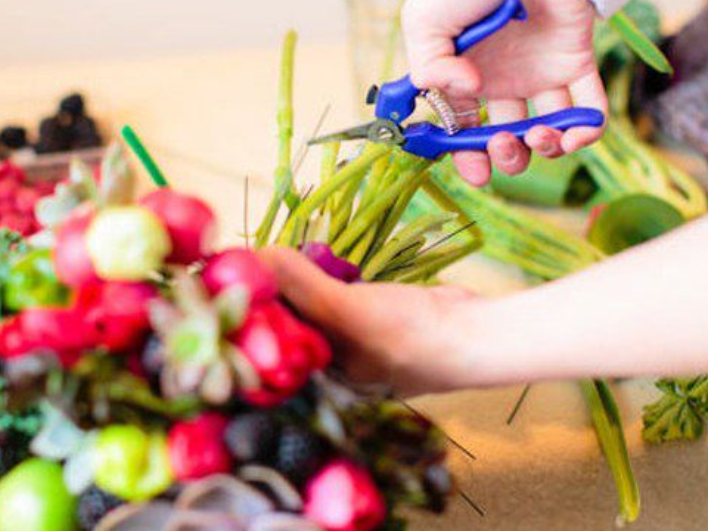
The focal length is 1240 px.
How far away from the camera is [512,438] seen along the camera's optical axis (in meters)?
0.64

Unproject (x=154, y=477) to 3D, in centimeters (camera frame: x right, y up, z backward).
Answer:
(-7, -8, -45)

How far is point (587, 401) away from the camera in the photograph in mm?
688

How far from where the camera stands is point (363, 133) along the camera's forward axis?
718 mm

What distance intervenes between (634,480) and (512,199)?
1.42 feet

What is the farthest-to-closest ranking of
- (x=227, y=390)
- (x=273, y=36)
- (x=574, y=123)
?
(x=273, y=36) > (x=574, y=123) > (x=227, y=390)

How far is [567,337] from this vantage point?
1.63 ft

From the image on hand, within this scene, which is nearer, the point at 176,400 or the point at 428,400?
the point at 176,400

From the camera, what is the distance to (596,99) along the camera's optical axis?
0.73m

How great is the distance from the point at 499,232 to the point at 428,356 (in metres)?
0.43

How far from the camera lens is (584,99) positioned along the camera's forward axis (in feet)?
2.42

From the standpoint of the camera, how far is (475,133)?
2.28ft

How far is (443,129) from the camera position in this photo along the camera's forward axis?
0.70m

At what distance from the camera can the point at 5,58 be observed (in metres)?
1.47

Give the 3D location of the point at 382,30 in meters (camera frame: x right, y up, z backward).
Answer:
(0.03, 0.22, -1.15)

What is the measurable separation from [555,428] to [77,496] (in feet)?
0.98

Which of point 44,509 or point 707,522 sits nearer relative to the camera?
point 44,509

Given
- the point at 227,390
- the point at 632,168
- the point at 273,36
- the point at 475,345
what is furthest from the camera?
the point at 273,36

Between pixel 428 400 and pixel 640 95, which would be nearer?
pixel 428 400

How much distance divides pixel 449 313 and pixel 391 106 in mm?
213

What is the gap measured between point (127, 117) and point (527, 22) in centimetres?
63

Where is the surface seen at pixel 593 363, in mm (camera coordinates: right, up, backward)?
(96, -39, -498)

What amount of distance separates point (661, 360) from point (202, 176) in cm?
66
